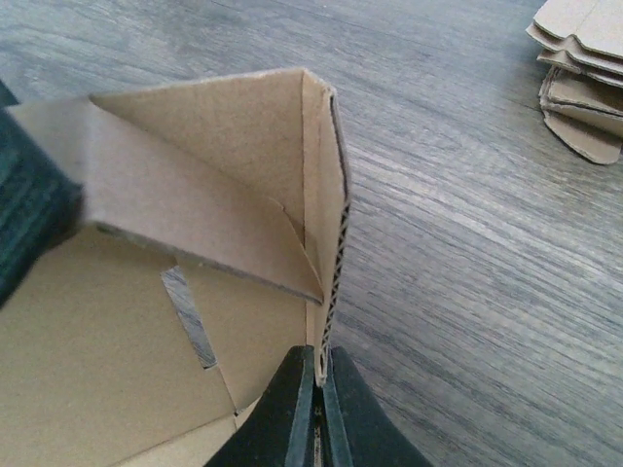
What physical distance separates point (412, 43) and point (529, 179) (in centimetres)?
15.9

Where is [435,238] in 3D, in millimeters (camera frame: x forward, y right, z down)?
(199, 66, 3)

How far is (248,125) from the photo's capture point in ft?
0.23

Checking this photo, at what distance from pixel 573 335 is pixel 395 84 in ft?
0.65

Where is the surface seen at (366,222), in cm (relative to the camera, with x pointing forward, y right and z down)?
(20.4, 3.0, -0.6)

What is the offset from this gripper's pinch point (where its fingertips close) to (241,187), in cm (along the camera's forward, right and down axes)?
(-1.8, -1.5, -4.4)

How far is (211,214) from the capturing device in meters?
0.07

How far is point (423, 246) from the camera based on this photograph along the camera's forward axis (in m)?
0.20

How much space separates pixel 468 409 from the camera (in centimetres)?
15.1

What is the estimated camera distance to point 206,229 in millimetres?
63

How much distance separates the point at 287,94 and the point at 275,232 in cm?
2.8

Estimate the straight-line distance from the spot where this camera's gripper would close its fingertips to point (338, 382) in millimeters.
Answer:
22

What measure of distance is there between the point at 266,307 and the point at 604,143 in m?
0.24

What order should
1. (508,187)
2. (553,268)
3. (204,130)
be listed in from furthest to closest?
1. (508,187)
2. (553,268)
3. (204,130)

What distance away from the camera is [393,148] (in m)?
0.24

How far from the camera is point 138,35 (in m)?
0.31

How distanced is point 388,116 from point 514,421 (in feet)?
0.62

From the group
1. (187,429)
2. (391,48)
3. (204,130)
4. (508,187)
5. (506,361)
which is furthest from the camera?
(391,48)

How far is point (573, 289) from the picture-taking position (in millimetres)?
182

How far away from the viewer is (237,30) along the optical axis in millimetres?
319

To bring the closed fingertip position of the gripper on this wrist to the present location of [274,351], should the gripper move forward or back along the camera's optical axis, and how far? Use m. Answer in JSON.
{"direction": "forward", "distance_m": 0.028}

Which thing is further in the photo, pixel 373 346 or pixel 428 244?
pixel 428 244

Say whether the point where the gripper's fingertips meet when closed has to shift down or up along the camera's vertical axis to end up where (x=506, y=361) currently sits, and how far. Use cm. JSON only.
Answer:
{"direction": "down", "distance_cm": 2.1}

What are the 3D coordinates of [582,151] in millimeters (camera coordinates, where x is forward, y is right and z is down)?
(229, 166, -50)

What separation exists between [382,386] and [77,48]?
1.102 ft

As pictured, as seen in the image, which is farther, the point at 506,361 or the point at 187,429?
the point at 506,361

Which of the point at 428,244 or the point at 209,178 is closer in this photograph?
the point at 209,178
